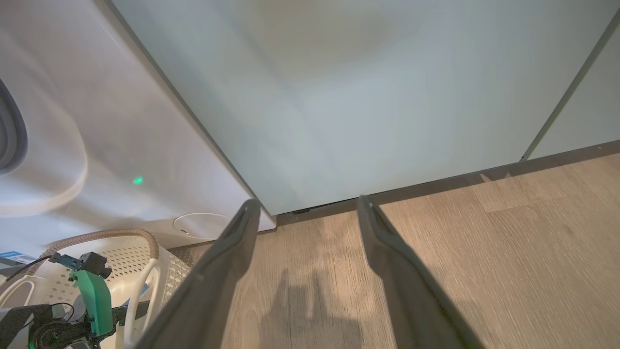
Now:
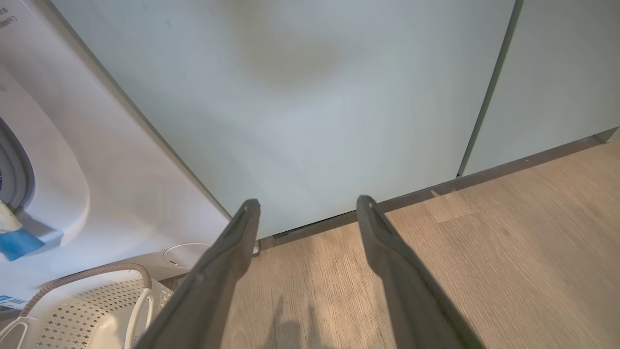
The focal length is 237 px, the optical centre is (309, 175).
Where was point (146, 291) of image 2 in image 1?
[152, 261]
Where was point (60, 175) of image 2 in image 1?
[48, 124]
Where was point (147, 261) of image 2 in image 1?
[155, 228]
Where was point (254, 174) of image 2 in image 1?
[278, 137]
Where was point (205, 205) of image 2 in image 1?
[218, 172]
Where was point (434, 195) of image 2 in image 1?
[484, 179]
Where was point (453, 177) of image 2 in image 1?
[514, 161]
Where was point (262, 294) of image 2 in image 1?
[277, 273]
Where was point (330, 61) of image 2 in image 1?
out of view
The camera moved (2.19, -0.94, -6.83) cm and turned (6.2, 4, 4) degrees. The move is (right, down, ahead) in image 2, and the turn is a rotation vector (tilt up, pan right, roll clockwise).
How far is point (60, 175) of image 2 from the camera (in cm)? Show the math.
In image 1: (48, 124)
Lens distortion: too large to triangulate
Estimated depth ≈ 29.0 cm
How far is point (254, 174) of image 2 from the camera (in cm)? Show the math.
In image 1: (278, 137)
Lens distortion: small
With the camera's turn undone = (278, 137) rotated by (-6.2, -4, -4) degrees = (260, 165)
Disparity in y = 165 − 174 = -9 px, too small to triangulate
Estimated depth ≈ 33.9 cm
